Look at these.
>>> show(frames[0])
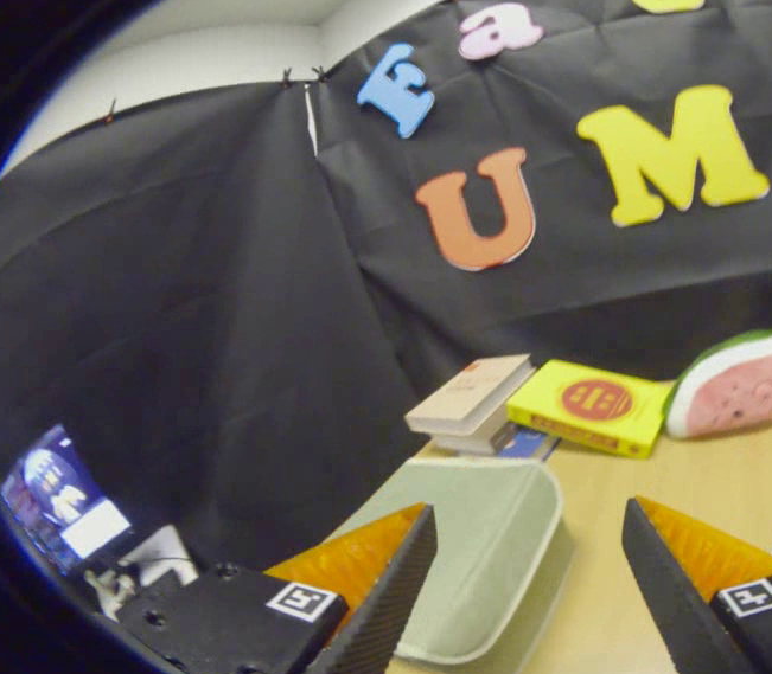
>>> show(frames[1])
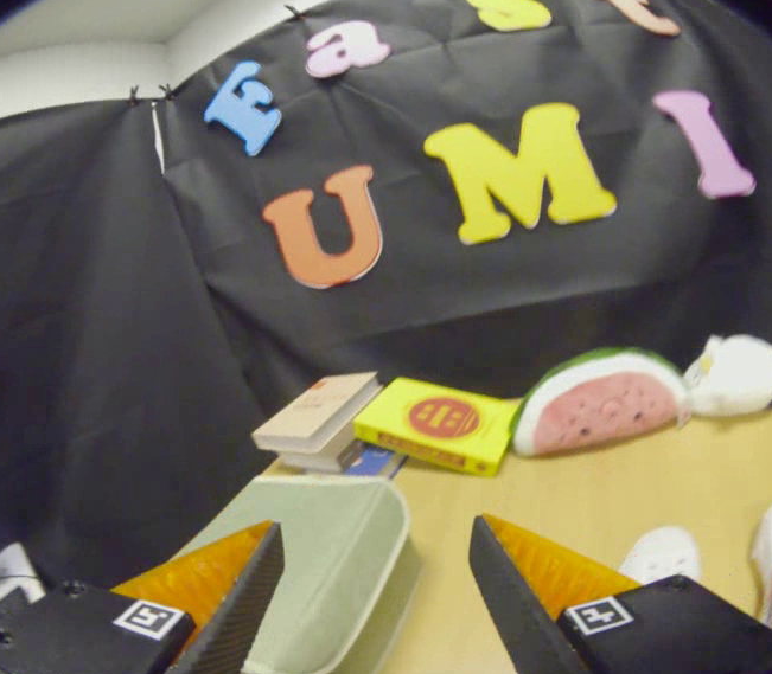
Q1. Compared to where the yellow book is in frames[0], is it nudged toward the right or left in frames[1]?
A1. left

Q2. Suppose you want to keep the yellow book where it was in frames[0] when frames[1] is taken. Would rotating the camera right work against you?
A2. yes

